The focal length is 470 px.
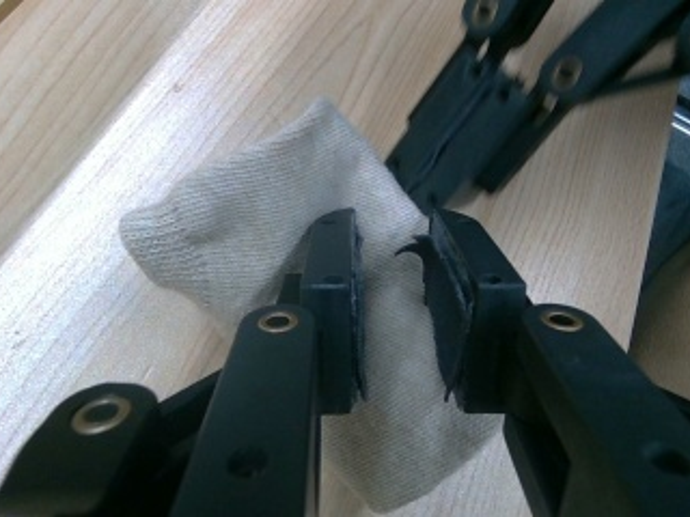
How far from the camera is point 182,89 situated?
0.475ft

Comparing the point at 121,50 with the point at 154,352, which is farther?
the point at 121,50

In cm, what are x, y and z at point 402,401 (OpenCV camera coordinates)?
(1.1, 2.7, 8.8)

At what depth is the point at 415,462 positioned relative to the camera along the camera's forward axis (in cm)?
8.8

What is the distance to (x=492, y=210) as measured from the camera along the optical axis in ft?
0.490

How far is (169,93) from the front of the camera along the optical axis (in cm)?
14.4

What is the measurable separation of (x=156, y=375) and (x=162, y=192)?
50 millimetres

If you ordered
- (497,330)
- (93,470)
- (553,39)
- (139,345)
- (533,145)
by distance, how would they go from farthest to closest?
(553,39)
(139,345)
(533,145)
(497,330)
(93,470)

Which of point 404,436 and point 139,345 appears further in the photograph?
point 139,345

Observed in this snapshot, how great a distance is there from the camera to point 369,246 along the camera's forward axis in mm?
97

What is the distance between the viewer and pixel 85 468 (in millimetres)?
49

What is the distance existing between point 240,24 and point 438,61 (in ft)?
0.227

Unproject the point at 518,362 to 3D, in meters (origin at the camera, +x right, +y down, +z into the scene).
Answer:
(0.027, 0.016, 0.071)

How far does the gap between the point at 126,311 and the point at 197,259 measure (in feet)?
0.157

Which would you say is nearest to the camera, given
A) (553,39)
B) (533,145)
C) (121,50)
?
(533,145)

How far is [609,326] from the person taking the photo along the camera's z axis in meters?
0.142

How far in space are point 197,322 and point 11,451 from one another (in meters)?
0.048

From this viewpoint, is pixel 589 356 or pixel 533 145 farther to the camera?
pixel 533 145

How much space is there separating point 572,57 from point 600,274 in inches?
3.42

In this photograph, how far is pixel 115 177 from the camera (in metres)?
0.132

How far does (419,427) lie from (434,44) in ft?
0.451

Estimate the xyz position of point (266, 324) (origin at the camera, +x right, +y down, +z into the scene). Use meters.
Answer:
(-0.012, 0.010, 0.071)

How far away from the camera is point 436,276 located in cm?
9.0
